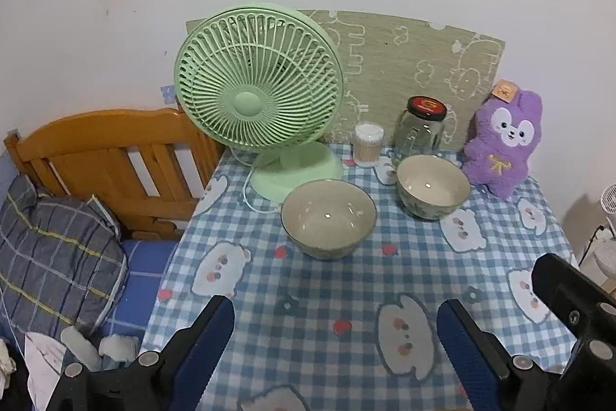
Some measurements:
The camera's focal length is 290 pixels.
Name the side of the green fan at column 257, row 73 where the purple plush toy at column 509, row 131 is, left or right. right
To slide the purple plush toy at column 509, row 131 toward the green fan at column 257, row 73, which way do I push it, left or right, from the camera's view? left
Stretching a string straight from the camera to each, which of the green fan at column 257, row 73 or the purple plush toy at column 509, row 131 needs less string? the green fan
